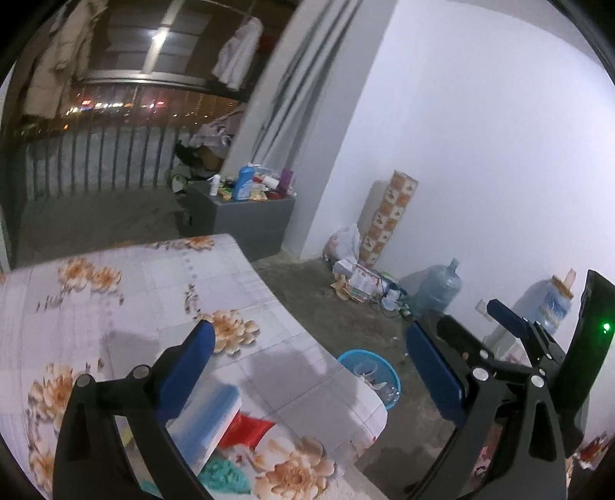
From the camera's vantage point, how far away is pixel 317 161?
1.374 metres

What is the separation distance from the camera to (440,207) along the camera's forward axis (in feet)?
4.637

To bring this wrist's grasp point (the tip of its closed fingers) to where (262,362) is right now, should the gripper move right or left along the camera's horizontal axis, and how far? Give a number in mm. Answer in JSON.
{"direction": "left", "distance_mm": 72}

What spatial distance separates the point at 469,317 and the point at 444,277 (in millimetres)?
423

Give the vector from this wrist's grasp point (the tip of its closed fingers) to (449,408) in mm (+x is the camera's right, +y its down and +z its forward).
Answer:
(50, 17, -70)

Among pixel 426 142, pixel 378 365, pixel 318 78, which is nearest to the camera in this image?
pixel 378 365

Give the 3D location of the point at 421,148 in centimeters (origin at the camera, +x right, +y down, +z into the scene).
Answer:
(81.8, -80.1, 142.9)

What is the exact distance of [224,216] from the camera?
1.053 meters

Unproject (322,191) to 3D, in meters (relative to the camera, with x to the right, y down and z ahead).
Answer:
(0.088, -0.413, 1.393)

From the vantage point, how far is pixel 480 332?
1.310 metres

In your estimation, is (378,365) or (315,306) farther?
(315,306)

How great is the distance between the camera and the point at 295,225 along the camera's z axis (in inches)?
61.49

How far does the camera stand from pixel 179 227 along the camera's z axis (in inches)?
57.41

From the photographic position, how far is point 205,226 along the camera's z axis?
42.85 inches

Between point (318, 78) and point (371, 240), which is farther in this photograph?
point (371, 240)

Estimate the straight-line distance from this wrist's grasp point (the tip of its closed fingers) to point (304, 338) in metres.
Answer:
0.313

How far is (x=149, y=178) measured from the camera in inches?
71.88

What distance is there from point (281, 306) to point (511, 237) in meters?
1.518

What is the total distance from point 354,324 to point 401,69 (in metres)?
1.676

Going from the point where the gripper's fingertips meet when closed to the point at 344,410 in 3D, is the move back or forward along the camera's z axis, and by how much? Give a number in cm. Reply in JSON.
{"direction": "forward", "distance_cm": 17.8}

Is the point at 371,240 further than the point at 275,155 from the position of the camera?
Yes

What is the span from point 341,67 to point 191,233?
4.465 ft

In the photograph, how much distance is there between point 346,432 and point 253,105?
144.4 centimetres

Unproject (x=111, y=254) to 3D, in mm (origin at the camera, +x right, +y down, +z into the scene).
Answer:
(-427, -11, 387)

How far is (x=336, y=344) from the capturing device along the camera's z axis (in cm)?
106.5

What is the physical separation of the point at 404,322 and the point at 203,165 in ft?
5.769

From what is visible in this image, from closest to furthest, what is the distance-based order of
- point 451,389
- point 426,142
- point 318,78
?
point 451,389 < point 318,78 < point 426,142
